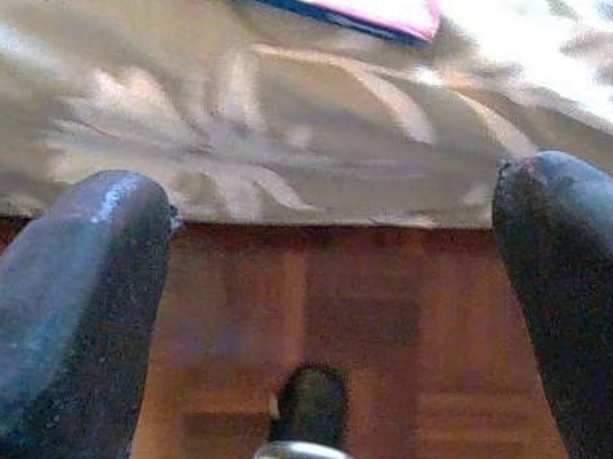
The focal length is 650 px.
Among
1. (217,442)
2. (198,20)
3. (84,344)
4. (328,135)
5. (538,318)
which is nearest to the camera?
(84,344)

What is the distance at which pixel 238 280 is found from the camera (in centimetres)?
69.4

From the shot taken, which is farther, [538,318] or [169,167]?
[169,167]

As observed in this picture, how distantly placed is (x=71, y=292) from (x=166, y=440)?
0.661m

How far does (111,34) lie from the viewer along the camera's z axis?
0.966 ft

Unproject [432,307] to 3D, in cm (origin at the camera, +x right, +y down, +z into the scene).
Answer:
(14.0, 8.8, 70.9)

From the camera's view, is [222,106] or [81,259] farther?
[222,106]

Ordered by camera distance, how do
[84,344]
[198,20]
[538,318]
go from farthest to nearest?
[198,20], [538,318], [84,344]

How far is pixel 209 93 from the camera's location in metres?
0.318

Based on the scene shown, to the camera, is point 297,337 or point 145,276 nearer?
point 145,276

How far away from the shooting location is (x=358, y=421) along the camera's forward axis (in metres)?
0.692

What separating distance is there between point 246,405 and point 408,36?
48.6 centimetres

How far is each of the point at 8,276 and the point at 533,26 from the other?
300mm

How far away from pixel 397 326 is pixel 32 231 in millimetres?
654

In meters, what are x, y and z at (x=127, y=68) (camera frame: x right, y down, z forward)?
(-0.083, -0.074, 0.305)

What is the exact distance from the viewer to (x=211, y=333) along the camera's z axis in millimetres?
687

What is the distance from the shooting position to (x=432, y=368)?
0.703 meters

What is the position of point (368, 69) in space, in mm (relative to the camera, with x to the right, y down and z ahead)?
(29, -77, 314)

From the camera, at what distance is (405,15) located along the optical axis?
0.300m

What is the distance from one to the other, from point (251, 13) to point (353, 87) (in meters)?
0.062

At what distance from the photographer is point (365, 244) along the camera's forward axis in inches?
27.89

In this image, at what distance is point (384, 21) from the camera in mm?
299

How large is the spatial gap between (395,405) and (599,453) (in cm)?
65.2
